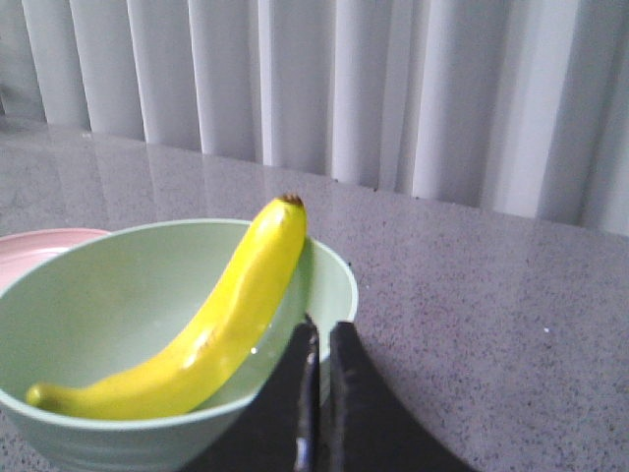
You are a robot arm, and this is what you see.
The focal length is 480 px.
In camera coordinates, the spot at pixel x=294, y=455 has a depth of 6.6cm.
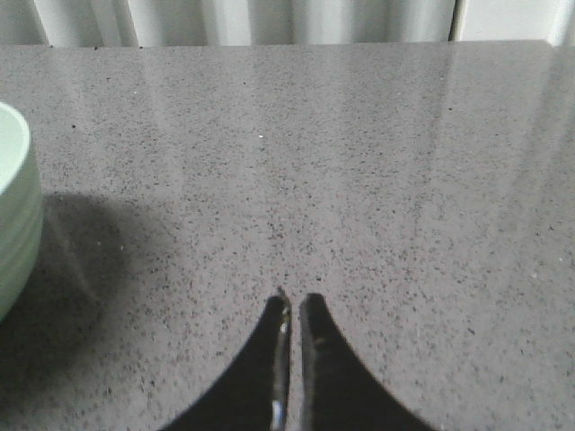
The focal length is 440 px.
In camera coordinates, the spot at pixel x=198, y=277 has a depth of 27.8cm.
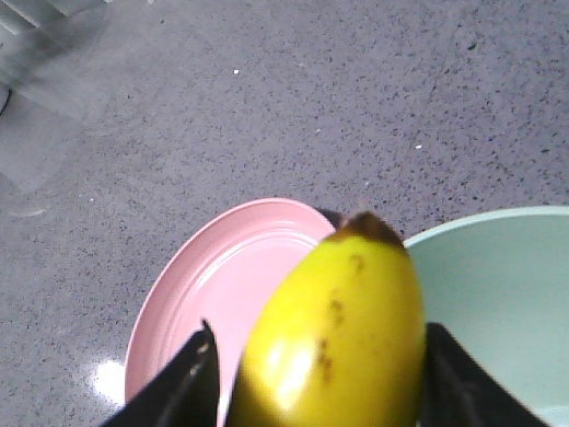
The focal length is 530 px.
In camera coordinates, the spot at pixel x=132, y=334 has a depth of 41.9cm.
